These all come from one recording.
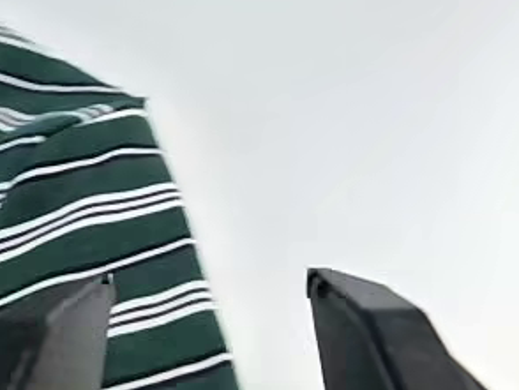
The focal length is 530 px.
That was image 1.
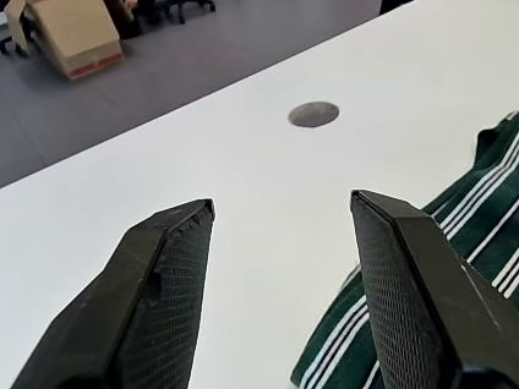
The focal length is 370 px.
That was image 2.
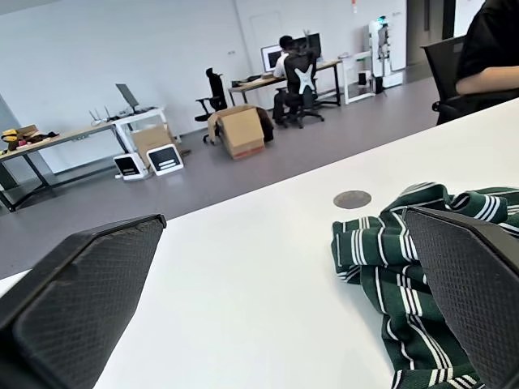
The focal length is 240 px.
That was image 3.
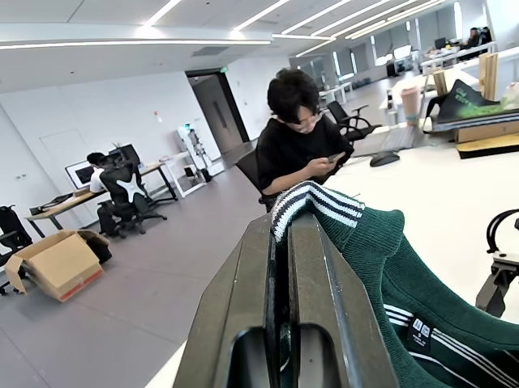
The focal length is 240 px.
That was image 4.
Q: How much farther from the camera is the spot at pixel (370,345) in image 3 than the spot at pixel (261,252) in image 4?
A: 130 millimetres
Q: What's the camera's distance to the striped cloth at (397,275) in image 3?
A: 225 millimetres
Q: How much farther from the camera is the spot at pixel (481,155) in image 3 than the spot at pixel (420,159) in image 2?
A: 92 millimetres
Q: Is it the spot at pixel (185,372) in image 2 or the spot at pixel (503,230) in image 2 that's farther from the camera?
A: the spot at pixel (503,230) in image 2
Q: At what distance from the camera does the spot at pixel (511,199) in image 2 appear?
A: 263 millimetres
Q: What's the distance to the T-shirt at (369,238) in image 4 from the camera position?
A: 97 millimetres
